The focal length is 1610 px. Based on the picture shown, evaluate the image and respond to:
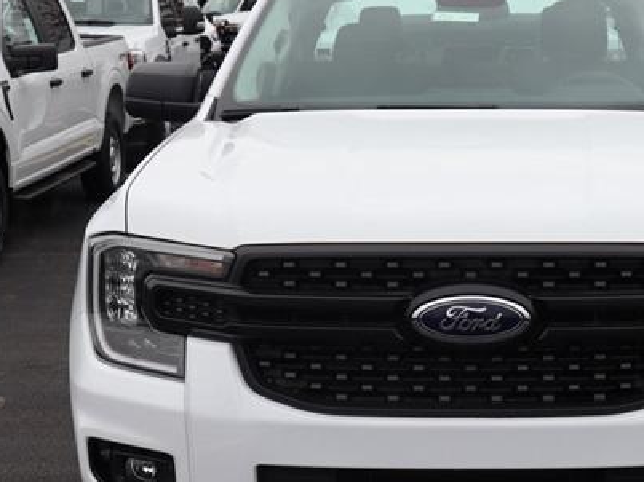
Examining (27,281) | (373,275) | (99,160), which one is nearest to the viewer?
(373,275)

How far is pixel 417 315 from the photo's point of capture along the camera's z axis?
11.5 ft

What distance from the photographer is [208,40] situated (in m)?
20.4

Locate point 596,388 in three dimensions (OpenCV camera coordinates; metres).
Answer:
(0.61, 0.33, 3.54)

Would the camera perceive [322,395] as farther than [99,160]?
No

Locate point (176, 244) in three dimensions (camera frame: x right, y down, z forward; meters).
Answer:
(-0.33, 0.01, 3.73)

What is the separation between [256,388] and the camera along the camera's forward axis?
3602 mm

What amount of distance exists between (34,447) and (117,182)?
7.45m

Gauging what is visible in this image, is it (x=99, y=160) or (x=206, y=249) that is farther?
(x=99, y=160)

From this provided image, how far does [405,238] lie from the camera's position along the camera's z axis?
354cm

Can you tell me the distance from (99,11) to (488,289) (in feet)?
50.1

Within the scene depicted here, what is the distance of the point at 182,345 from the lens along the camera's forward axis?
3.69 metres

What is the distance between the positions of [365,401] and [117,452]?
0.62m

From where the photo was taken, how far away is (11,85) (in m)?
11.1

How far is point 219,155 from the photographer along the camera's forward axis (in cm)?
434

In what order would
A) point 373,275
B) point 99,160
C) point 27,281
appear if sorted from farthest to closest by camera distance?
1. point 99,160
2. point 27,281
3. point 373,275

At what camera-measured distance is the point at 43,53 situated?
11165 mm

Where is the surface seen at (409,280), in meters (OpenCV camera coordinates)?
(0.19, 0.09, 3.54)

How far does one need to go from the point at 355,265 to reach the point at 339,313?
0.11m

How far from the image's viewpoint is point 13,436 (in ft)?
21.3

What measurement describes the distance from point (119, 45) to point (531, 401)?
10930 mm

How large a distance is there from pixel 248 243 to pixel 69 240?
8366 millimetres

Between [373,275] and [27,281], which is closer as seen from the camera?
[373,275]
